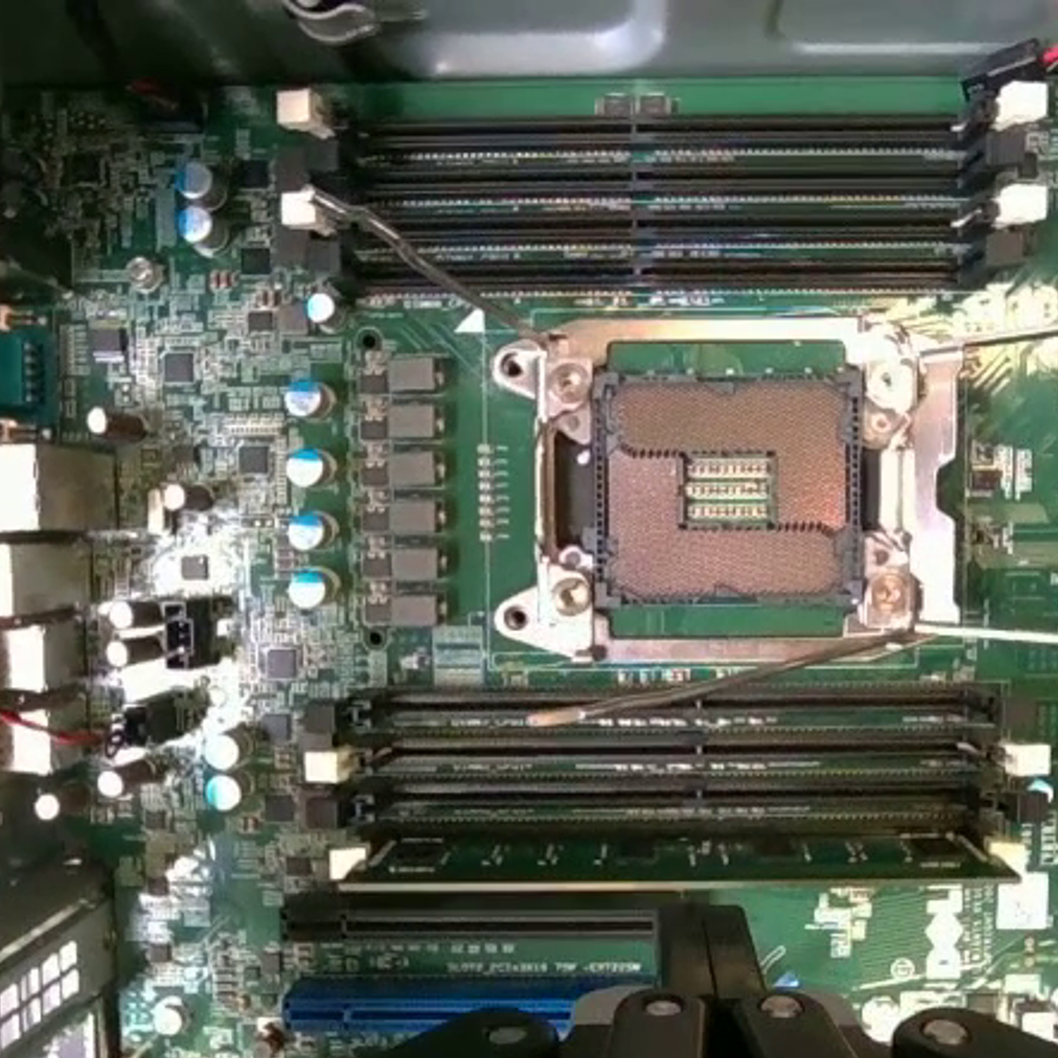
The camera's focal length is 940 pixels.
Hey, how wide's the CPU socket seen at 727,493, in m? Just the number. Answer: 0.058
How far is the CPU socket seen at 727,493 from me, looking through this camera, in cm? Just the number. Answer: 21.0
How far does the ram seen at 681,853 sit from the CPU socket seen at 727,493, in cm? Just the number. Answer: 7.9
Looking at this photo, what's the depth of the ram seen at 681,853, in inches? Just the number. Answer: 7.9
